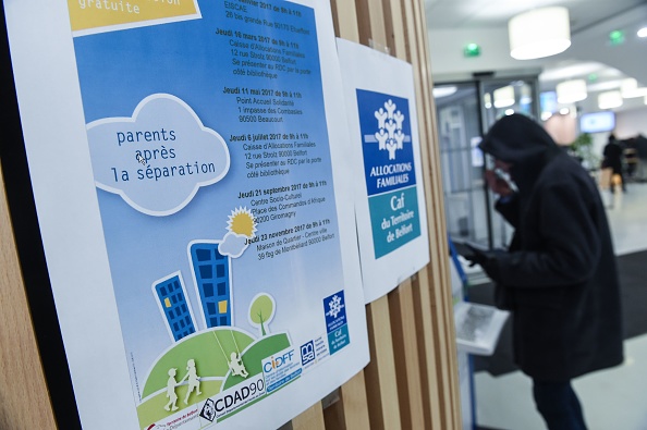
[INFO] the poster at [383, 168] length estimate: 29.5 centimeters
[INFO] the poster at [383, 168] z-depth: 65.1 centimeters
